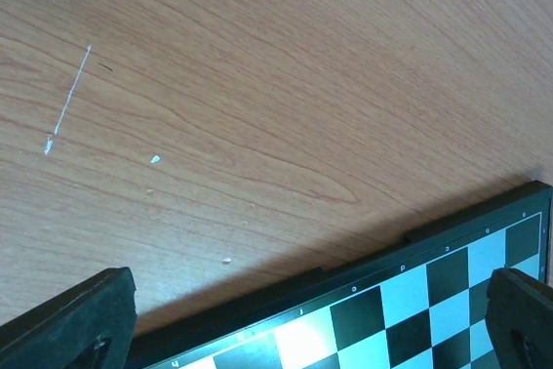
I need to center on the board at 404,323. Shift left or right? right
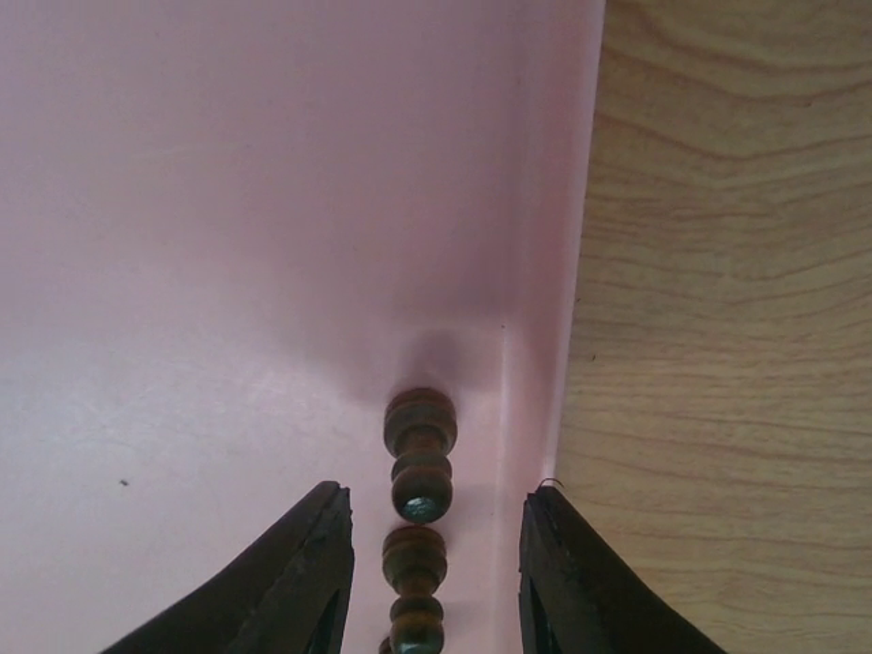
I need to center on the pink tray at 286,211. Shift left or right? left
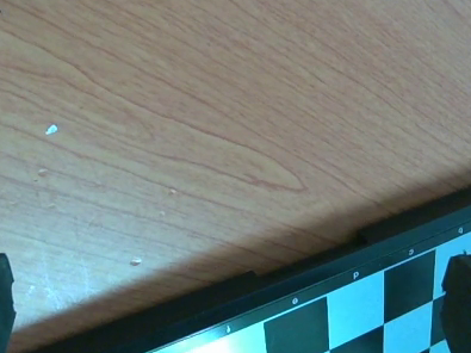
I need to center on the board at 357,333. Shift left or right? right
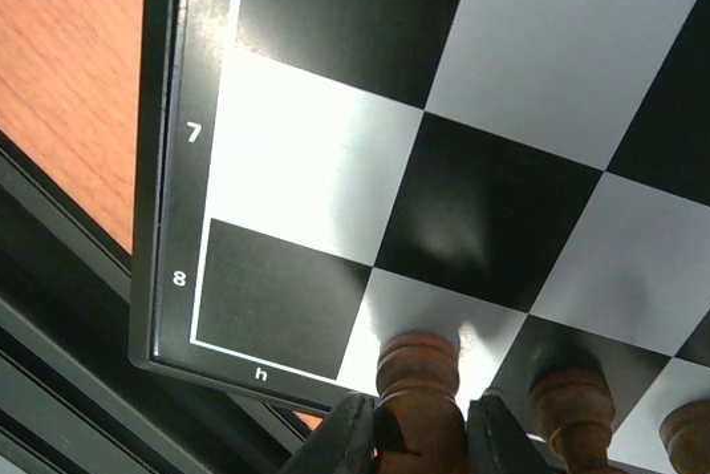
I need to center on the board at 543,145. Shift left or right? right
